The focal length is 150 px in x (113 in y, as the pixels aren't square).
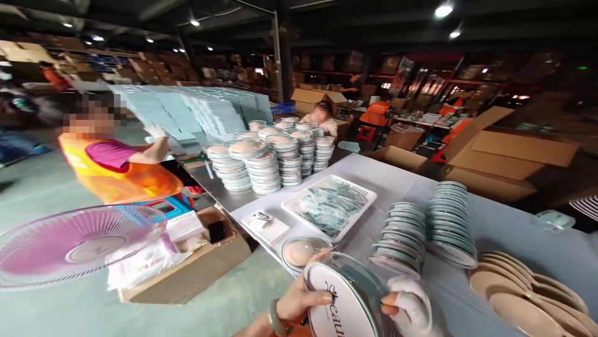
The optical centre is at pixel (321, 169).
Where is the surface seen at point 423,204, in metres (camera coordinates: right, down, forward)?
(0.582, 0.264, 0.845)

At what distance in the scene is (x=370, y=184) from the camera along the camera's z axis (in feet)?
3.282

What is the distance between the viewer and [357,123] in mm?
3714

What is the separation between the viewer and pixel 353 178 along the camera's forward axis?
3.311 ft

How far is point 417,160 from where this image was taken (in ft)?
6.408

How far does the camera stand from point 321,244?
20.45 inches

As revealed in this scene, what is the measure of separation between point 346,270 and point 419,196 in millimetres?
887

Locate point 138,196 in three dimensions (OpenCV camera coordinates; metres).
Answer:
(-1.348, 0.262, 1.093)

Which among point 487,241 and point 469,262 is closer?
point 469,262

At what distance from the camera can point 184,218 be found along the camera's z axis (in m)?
0.910

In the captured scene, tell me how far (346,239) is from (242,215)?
0.501 m

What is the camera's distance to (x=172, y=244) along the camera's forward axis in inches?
29.80

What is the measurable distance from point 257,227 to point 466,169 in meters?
2.075

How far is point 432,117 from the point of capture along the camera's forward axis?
3.234 meters

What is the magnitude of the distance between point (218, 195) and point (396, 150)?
2.138m

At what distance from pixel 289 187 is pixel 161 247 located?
708 mm

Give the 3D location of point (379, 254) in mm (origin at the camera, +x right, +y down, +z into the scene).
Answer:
(209, 401, 530)

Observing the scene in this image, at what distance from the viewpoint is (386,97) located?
3029 millimetres

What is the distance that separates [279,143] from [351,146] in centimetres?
114.3
